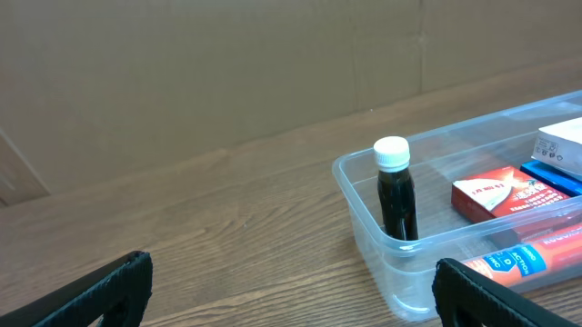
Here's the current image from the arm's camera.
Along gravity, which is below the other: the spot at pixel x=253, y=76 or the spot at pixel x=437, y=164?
The spot at pixel x=437, y=164

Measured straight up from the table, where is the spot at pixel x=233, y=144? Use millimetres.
Around 0 mm

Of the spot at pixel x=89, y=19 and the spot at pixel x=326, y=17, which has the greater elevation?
The spot at pixel x=89, y=19

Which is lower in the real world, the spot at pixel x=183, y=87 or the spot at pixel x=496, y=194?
The spot at pixel x=496, y=194

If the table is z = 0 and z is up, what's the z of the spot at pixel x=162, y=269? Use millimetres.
Around 0 mm

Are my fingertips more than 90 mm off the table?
Yes

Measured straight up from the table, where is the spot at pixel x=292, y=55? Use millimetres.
Around 146 mm

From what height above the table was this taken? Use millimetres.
Around 247 mm

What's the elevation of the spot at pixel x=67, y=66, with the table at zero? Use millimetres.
Around 222 mm

